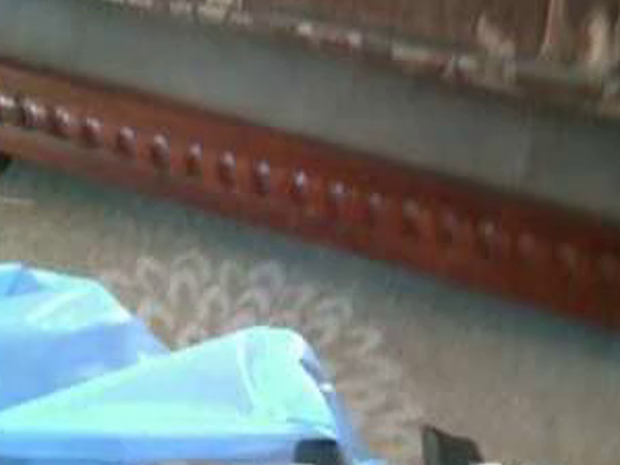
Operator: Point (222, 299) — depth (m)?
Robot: 0.783
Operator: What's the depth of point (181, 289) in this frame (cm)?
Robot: 78.9
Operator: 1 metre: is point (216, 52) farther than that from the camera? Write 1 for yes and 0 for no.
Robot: 0
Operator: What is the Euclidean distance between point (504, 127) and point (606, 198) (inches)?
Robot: 4.4
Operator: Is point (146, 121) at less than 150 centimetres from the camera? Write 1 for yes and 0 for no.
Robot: 1
